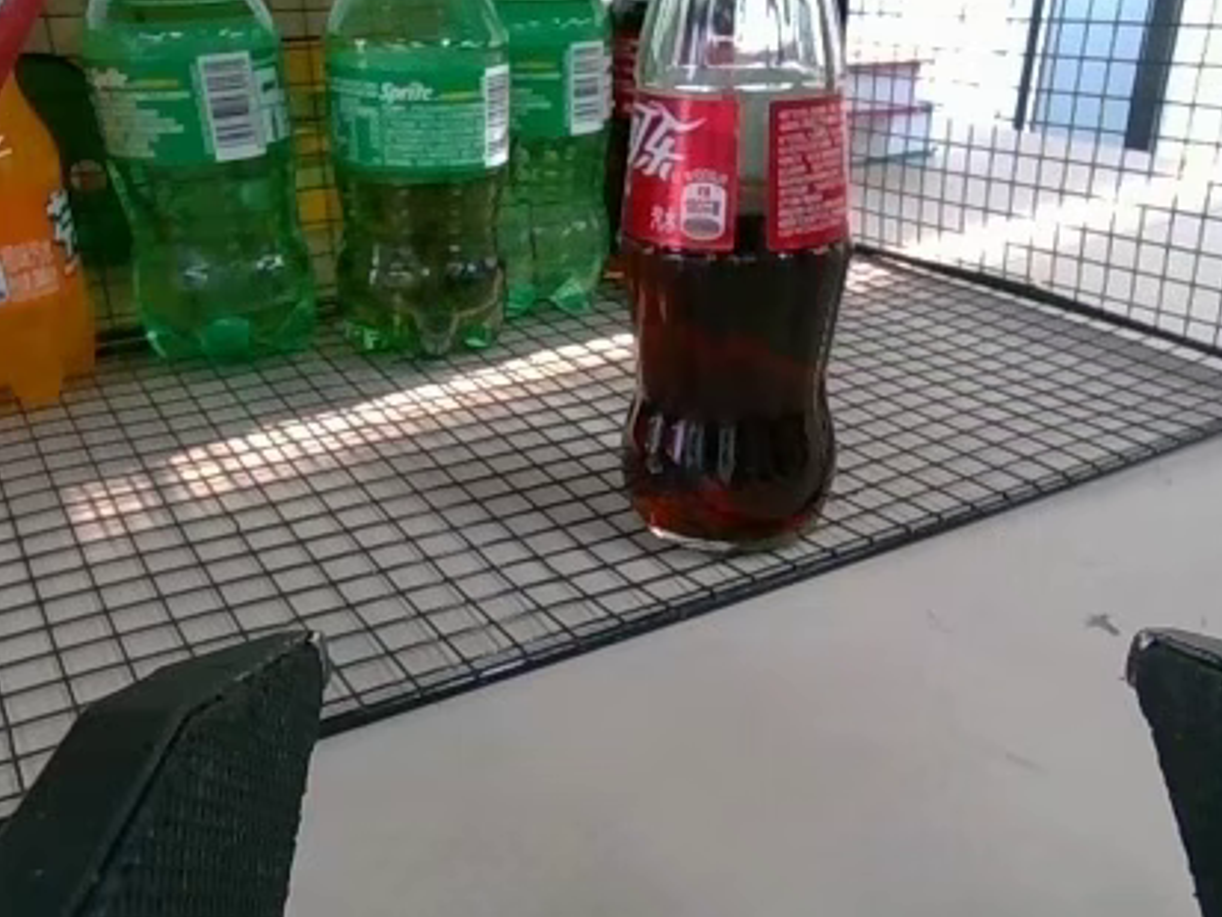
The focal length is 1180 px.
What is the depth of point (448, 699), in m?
0.241
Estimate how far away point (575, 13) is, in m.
0.434
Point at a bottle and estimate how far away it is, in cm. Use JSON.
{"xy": [735, 223], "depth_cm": 27.1}
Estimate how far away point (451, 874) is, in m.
0.197
